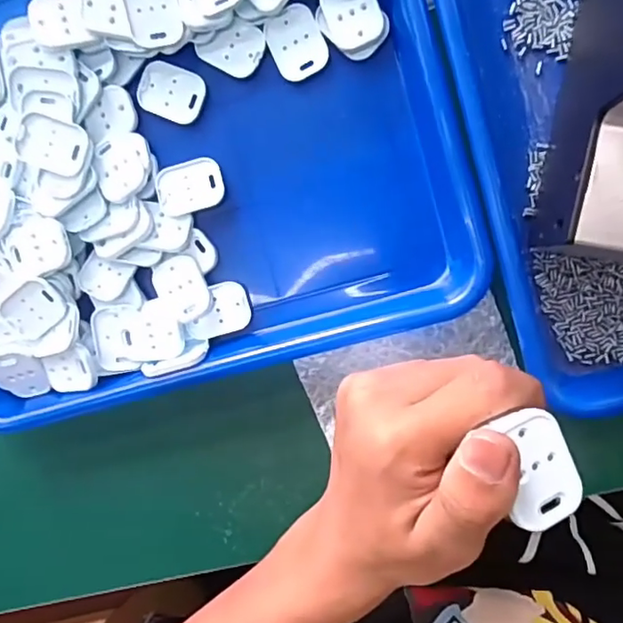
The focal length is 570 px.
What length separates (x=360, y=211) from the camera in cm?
34.2

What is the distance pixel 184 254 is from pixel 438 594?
0.253m

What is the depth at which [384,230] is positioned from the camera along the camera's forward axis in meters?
0.339

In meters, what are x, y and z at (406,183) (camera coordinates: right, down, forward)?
(0.055, -0.075, 0.332)

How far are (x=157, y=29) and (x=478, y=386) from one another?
0.860 feet

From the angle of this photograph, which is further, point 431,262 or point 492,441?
point 431,262

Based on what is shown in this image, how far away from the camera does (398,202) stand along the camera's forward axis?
0.336m

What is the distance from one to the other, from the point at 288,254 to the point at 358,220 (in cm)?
4.7

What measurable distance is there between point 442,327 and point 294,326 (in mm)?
89

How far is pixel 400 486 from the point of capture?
0.217m

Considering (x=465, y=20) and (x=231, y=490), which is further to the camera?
(x=231, y=490)

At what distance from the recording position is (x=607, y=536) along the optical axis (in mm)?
408

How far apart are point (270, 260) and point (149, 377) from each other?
10.1cm

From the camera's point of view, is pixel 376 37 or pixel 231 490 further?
pixel 231 490

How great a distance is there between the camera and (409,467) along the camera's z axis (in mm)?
214

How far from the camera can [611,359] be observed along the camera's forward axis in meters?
0.324

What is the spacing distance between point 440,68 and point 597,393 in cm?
19.3

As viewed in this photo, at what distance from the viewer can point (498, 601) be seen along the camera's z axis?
337 millimetres

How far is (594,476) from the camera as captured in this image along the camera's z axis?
0.334m

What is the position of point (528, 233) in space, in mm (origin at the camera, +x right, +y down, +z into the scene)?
(123, -44, 323)

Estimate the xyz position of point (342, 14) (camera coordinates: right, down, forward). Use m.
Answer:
(0.017, -0.165, 0.317)

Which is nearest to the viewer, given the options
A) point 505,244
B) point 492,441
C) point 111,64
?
point 492,441

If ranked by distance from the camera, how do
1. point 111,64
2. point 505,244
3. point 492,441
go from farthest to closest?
point 111,64, point 505,244, point 492,441
